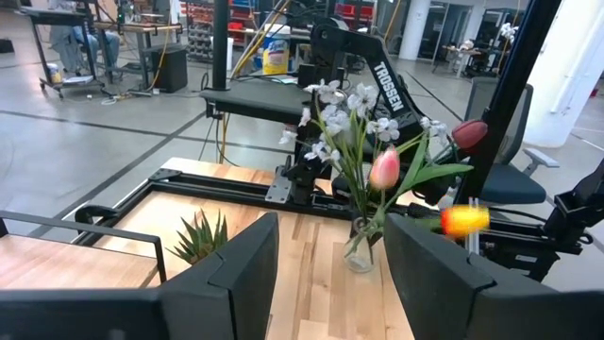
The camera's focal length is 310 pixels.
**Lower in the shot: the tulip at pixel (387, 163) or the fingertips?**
the fingertips

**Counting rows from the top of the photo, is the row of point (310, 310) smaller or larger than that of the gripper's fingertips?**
larger

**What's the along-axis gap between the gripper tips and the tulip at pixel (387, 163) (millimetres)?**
345 millimetres

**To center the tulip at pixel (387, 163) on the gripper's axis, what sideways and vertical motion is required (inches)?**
4.5 inches right / 3.6 inches down

